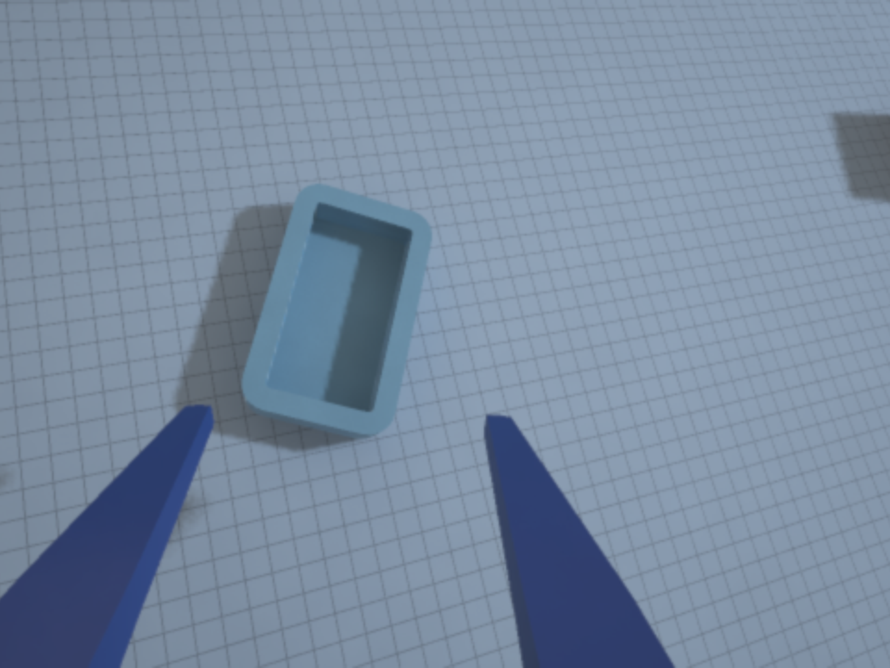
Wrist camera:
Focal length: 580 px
1. Please say if pixel x=54, y=268 is on the left or right of the tool.
Confirmed: left.
2. How far in the gripper's pointing direction does the tray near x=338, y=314 lie beyond the fingertips in cm?
Roughly 6.8 centimetres ahead of the tips.
3. Project the fingertip-to-pixel x=714, y=229 vector onto the approach axis: how long is it in cm?
It's 14.0 centimetres.
4. lateral delta fingertips to pixel x=714, y=229
Use cm.
16.8 centimetres to the right.
5. I need the approach-axis distance from the fingertips to pixel x=54, y=268. Use cm.
6.4 centimetres forward.
6. The gripper needs to line up with the tray; what side-to-side move does that take in cm?
Looks like 1.0 centimetres to the left.
